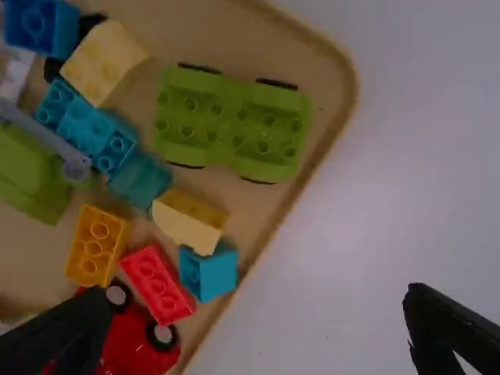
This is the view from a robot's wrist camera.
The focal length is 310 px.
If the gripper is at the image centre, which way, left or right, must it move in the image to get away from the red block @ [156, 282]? right
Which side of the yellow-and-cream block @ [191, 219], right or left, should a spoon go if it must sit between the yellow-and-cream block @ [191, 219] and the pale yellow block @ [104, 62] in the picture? left
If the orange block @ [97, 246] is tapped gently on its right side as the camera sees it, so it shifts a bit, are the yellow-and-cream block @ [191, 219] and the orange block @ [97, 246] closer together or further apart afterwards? further apart
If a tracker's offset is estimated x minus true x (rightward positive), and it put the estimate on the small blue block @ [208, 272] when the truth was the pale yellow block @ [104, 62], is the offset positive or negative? positive
